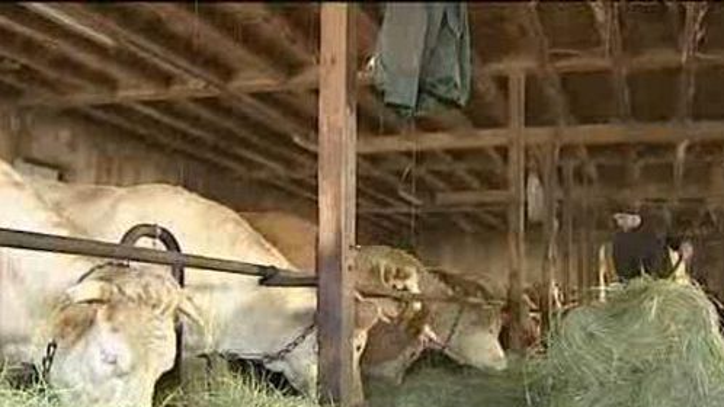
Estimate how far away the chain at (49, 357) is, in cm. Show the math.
Endpoints: (53, 340), (41, 378)
Actual size ≈ 12.2 cm
Size in the image = √((53 − 41)² + (378 − 340)²) = 40 px
Focal length ≈ 1050 px
Depth = focal length × actual size ÷ size in the image = 1050 × 12.2 ÷ 40 = 320.2 cm
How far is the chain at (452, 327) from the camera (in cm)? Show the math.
Endpoints: (459, 304), (441, 350)
Actual size ≈ 36.8 cm
Size in the image = √((459 − 441)² + (350 − 304)²) = 49 px
Depth = focal length × actual size ÷ size in the image = 1050 × 36.8 ÷ 49 = 788.6 cm
